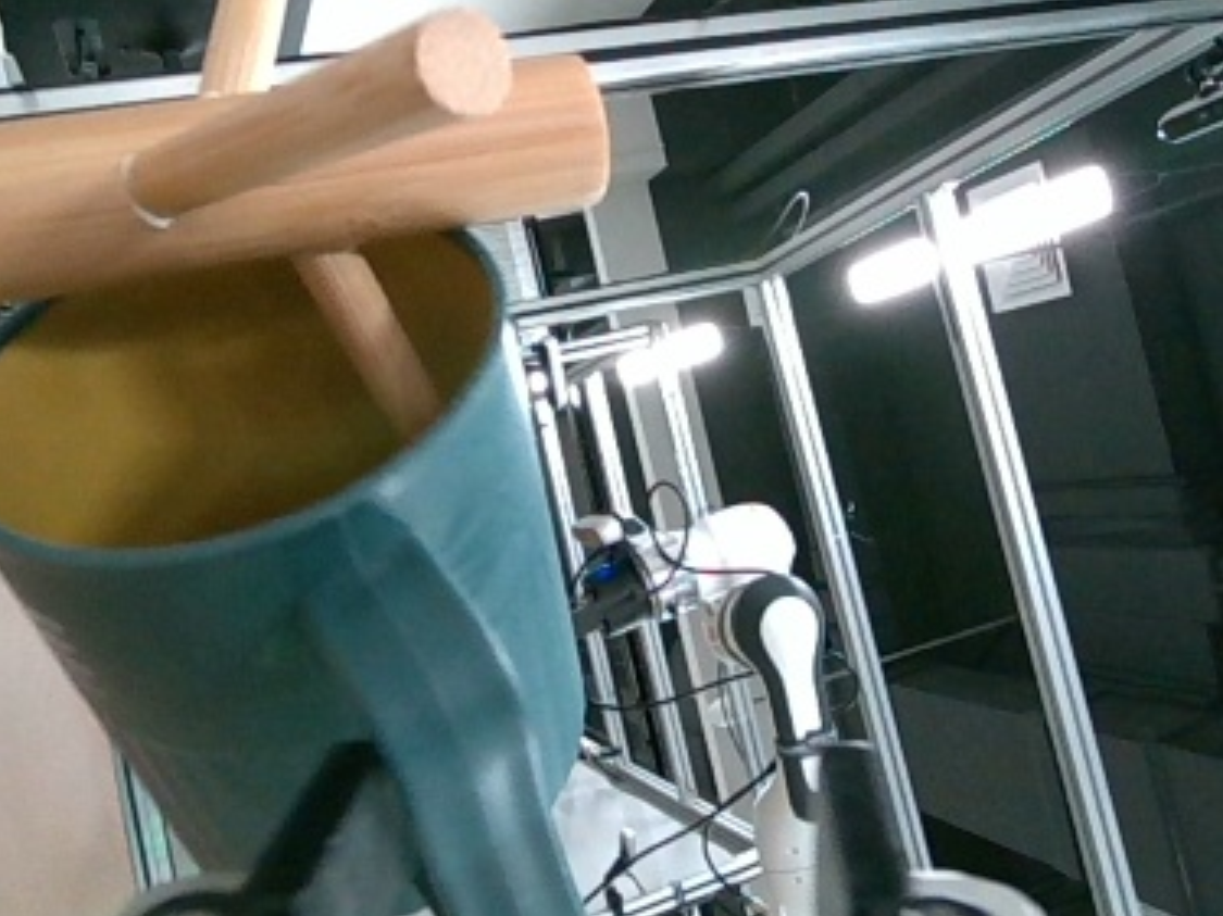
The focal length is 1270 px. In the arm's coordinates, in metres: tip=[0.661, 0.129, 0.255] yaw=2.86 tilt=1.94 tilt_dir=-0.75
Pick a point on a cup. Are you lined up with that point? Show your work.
Cup: at (265, 578)
Where the gripper would land if lowered vertically: (522, 831)
Offset right in the image ≈ -0.010 m
Offset up in the image ≈ -0.042 m (as if seen from straight overhead; perspective puts the point's pixel above the landing spot)
Image right, in the arm's axes = (cos(yaw), sin(yaw)) = (cos(2.86), sin(2.86)) = (-0.961, 0.278)
Image up, in the arm's axes = (-sin(yaw), cos(yaw)) = (-0.278, -0.961)
Move = offset right × image right + offset up × image up = -0.010 × (-0.961, 0.278) + (-0.042) × (-0.278, -0.961) = (0.021, 0.038) m
Goal = tip + move = (0.661, 0.129) + (0.021, 0.038) = (0.682, 0.167) m
Distance to move = √(0.021² + 0.038²) = 0.043 m
Lined up (within 0.02 m)? 0.043 ≥ 0.02, so no
